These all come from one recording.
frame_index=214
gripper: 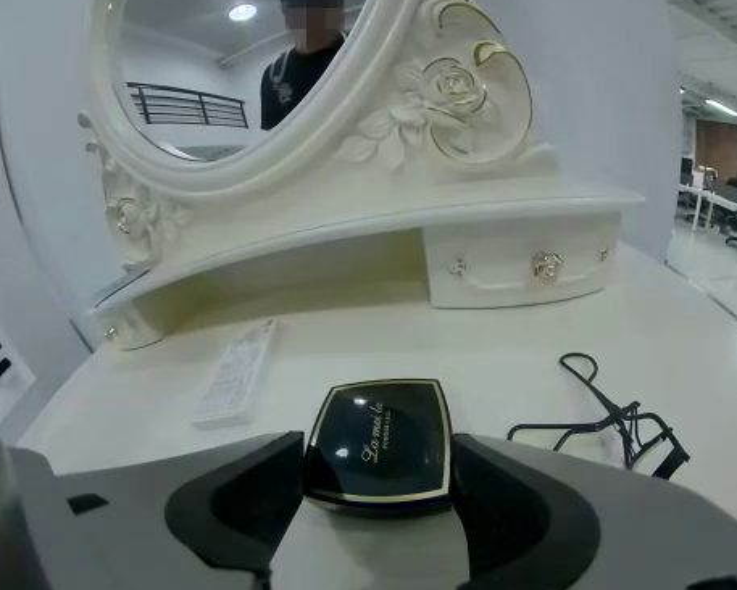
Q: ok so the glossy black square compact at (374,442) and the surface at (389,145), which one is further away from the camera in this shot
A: the surface at (389,145)
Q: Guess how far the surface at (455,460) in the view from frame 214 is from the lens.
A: 7.8 cm
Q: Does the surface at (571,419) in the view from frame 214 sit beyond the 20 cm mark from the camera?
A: no
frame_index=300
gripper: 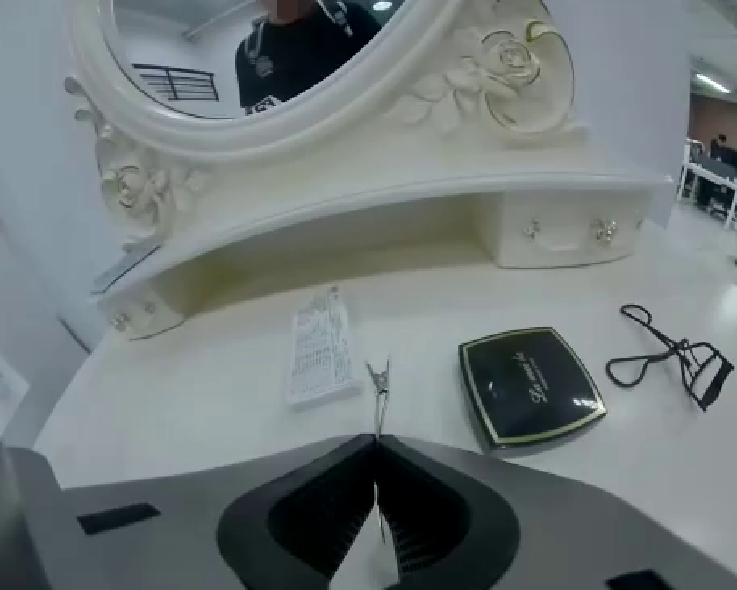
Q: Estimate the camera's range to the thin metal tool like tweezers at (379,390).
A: 14.4 cm
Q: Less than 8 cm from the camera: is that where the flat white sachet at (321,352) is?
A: no
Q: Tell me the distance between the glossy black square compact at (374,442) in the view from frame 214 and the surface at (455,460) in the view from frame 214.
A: 3.4 cm
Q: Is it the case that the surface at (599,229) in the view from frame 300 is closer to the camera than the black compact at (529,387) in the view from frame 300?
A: no
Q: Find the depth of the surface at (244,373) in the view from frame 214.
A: 17.6 cm
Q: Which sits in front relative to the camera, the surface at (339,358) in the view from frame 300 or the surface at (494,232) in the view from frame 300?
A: the surface at (339,358) in the view from frame 300
